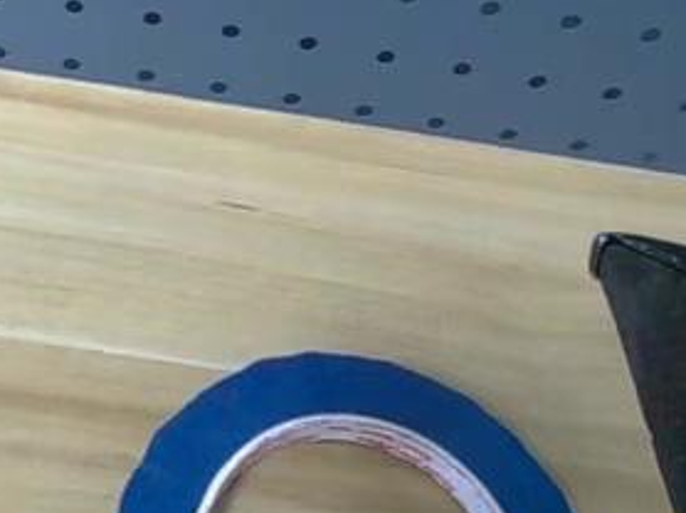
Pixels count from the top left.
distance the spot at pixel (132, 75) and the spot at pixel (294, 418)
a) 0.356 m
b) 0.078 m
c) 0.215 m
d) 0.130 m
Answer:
d) 0.130 m
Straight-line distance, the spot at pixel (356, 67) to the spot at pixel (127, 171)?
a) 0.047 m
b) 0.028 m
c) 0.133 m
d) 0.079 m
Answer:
d) 0.079 m
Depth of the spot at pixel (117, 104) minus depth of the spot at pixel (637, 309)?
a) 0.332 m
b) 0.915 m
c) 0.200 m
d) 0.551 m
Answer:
c) 0.200 m
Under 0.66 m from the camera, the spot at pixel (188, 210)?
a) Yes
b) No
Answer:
a) Yes
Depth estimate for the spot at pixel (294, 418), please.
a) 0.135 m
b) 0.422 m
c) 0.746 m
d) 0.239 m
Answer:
d) 0.239 m
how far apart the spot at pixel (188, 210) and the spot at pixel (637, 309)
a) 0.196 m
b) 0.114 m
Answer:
a) 0.196 m
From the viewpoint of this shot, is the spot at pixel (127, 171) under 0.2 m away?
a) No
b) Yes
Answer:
a) No
